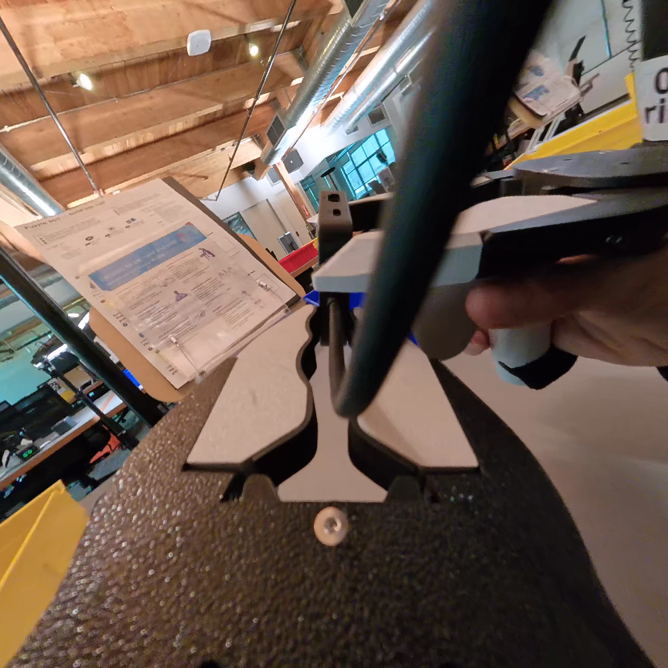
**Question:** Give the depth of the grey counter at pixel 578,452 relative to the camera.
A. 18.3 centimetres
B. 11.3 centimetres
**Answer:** A

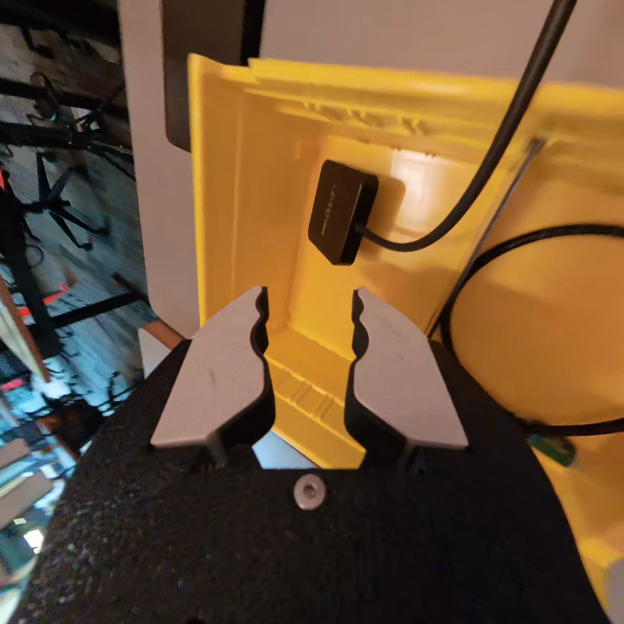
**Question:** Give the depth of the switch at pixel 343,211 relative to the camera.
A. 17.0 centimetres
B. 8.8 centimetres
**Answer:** A

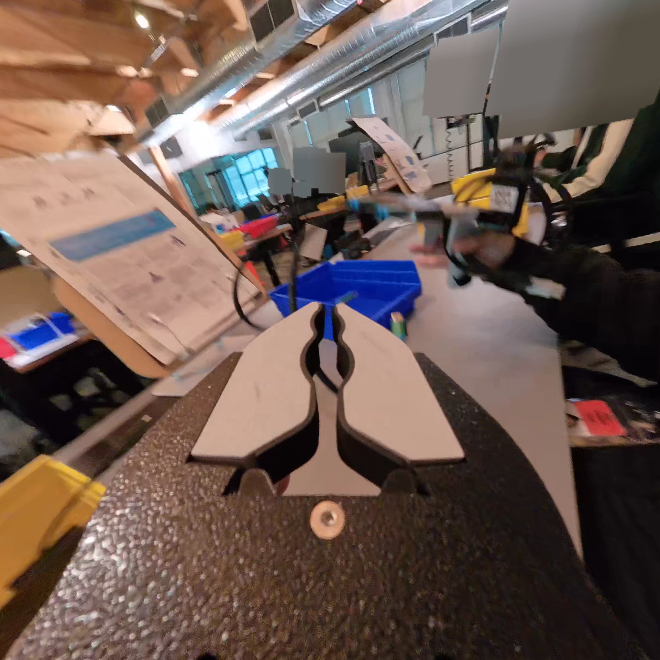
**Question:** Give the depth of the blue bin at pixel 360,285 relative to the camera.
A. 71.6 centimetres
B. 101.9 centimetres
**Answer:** A

